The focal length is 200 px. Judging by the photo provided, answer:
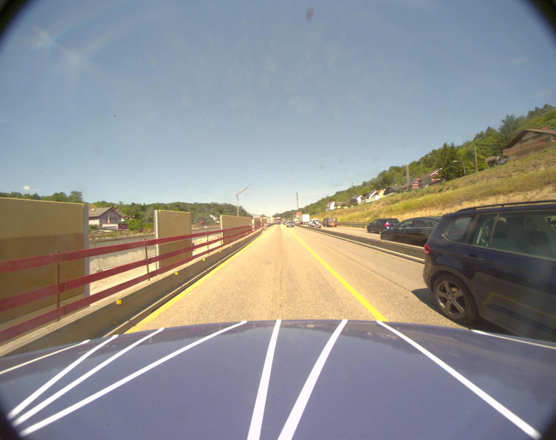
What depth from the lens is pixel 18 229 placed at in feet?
20.7

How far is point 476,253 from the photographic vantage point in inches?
95.6

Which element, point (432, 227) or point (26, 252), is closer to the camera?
point (432, 227)

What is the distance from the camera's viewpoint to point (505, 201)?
55.3 feet

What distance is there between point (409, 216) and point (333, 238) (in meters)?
17.4

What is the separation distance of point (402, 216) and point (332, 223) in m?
11.4

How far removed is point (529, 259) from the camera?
3.15 metres

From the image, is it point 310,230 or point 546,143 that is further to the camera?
point 546,143

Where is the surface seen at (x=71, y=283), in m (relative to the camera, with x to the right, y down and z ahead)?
(-8.26, 2.41, 7.75)

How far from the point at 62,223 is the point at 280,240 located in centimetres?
1202

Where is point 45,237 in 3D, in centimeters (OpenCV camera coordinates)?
(-839, 54, 703)

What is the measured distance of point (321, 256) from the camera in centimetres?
866

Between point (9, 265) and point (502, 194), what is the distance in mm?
31396

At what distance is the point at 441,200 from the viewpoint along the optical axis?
2471 centimetres

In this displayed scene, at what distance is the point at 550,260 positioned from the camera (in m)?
2.53

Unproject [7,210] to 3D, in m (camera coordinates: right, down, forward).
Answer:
(-8.45, -0.37, 6.07)

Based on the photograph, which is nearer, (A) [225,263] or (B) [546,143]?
(A) [225,263]

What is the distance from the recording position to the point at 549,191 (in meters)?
14.6

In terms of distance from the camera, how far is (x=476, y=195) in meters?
20.3

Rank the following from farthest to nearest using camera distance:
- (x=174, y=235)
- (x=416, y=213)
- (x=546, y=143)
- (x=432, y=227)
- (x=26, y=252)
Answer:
(x=546, y=143), (x=416, y=213), (x=174, y=235), (x=26, y=252), (x=432, y=227)

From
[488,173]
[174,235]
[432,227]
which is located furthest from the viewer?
[488,173]

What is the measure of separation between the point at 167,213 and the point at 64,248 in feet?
23.6

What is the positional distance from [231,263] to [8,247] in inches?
267
